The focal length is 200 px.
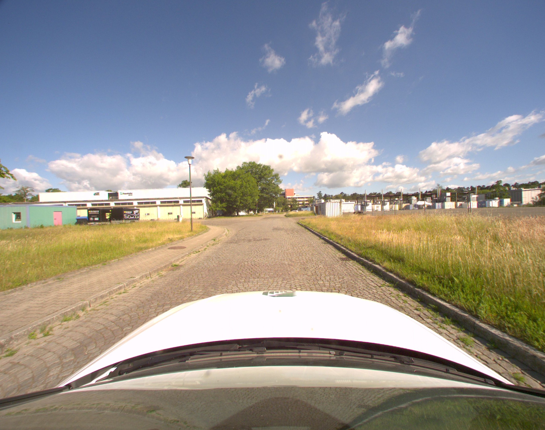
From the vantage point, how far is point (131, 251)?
7.46 metres

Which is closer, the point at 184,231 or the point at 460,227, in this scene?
the point at 460,227

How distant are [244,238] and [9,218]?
31.3 meters

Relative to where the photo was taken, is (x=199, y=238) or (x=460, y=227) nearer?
(x=460, y=227)

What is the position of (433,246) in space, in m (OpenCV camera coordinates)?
(4.29, 0.88, 5.57)

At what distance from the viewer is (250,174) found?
62.8 meters

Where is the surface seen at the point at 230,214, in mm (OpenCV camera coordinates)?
(-13921, 264, 62182)

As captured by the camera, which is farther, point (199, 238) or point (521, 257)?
point (199, 238)

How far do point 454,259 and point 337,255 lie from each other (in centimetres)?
337

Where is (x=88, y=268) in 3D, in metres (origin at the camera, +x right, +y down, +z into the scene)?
(-5.15, 1.49, 5.58)

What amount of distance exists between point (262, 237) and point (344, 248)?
17.0 ft

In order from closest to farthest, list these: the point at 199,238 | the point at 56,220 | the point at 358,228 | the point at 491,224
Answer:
the point at 491,224, the point at 358,228, the point at 199,238, the point at 56,220

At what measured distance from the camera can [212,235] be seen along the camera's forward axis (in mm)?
13643

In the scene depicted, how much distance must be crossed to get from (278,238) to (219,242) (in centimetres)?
323

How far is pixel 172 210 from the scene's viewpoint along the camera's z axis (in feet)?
172

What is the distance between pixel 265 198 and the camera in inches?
2725

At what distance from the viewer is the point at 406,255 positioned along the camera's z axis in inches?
200

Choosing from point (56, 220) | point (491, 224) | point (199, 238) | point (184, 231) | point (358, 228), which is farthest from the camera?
point (56, 220)

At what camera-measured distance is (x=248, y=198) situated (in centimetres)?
5203

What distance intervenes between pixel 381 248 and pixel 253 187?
48857mm

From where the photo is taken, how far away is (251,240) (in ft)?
35.7

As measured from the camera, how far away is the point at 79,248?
6.56 metres

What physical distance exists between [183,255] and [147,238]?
10.3 ft
